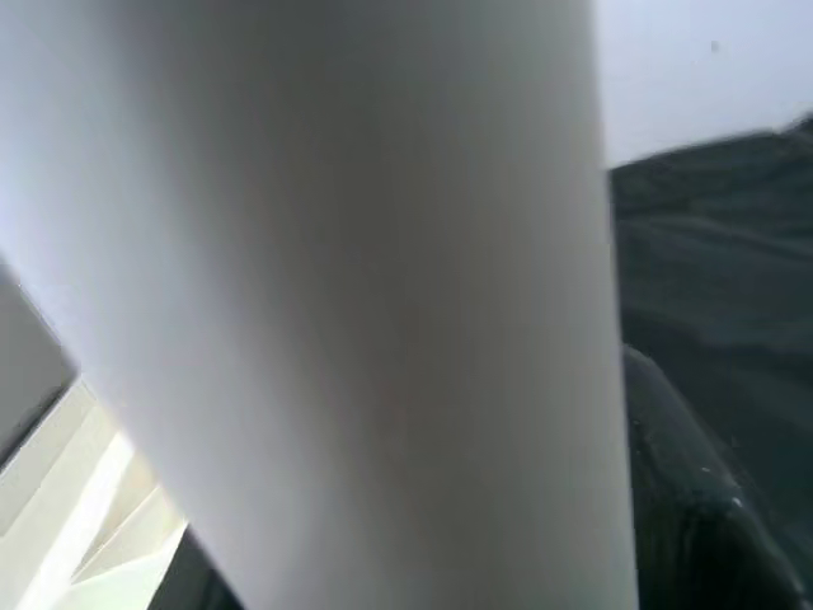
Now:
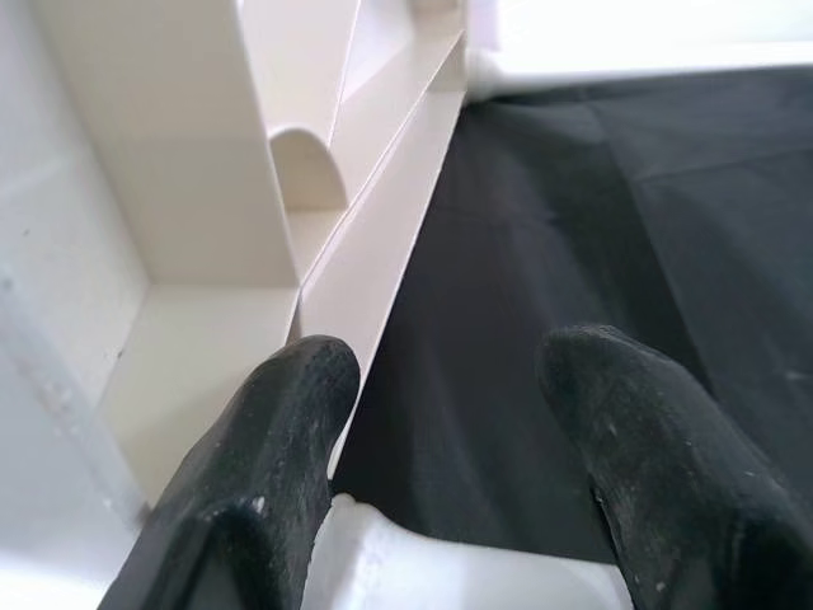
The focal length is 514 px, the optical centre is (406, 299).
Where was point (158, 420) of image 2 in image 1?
out of view
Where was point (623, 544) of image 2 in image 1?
on the gripper
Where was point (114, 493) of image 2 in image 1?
out of view
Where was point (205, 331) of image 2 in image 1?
out of view
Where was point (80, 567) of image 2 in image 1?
out of view
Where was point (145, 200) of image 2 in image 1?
out of view
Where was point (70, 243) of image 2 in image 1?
out of view
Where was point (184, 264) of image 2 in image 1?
out of view
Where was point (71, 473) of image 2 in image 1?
out of view
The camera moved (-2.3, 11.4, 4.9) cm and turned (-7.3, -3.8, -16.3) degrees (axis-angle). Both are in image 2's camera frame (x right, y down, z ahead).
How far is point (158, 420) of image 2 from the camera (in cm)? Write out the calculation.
Same point in image 1: out of view, so can't triangulate
Depth ~ 9.2 cm
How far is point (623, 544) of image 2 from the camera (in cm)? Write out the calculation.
Same point in image 1: it moves with the camera, so can't triangulate
Depth ~ 7.3 cm
